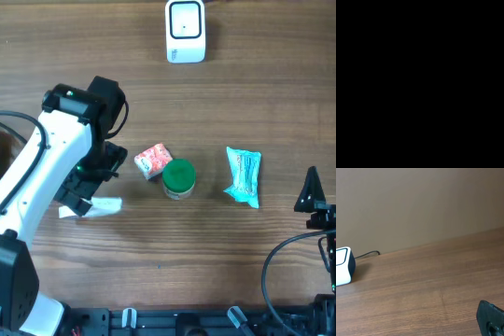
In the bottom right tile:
### L/R offset to the white barcode scanner near (338, 267) from the tips?
[A] 8.3 inches left
[B] 8.3 inches right
[A] 8.3 inches left

### What's the forward offset of the white barcode scanner near (338, 267) from the fingertips along the tool axis?
[A] 13.4 inches
[B] 25.4 inches
[A] 13.4 inches

